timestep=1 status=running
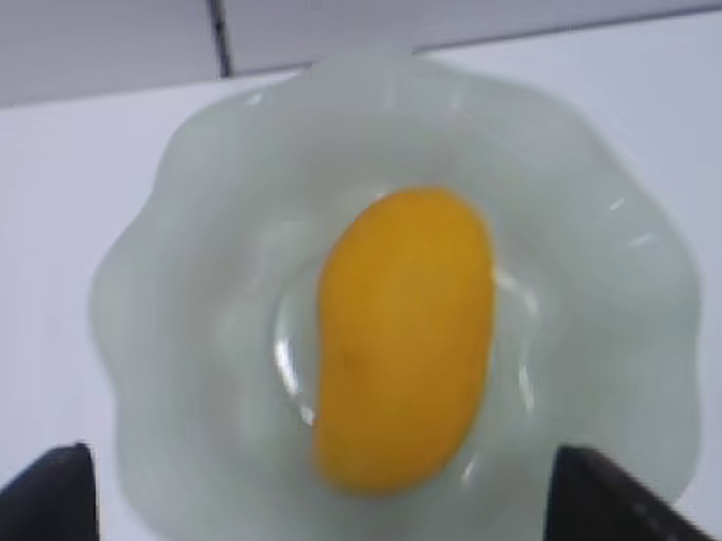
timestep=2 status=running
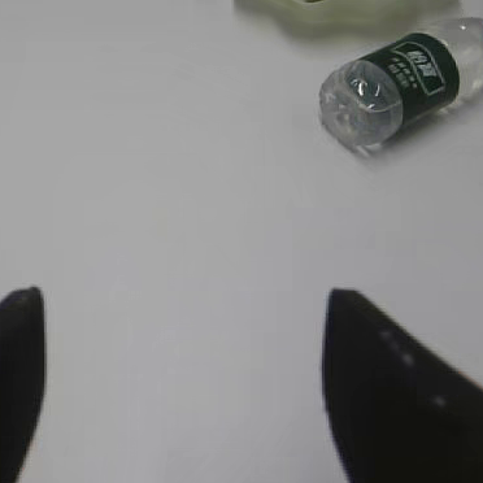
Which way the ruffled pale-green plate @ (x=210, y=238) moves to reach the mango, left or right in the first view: right.
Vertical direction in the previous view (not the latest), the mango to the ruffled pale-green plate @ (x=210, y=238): up.
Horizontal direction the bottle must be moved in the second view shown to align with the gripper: left.
